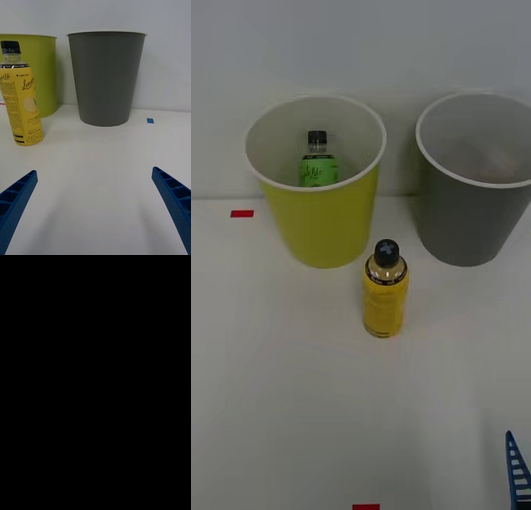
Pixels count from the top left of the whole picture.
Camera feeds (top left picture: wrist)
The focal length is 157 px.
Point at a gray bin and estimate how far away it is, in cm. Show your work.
Pixel: (106, 79)
Edges: (106, 31), (106, 126)
Span in pixels = 126 - 31 = 95 px
Actual span: about 23.0 cm
Distance from the camera = focal length * actual span / span in pixels = 157 * 23.0 / 95 = 38.0 cm
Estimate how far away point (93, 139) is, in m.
0.377
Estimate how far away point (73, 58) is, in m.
0.396
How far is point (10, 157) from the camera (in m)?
0.309
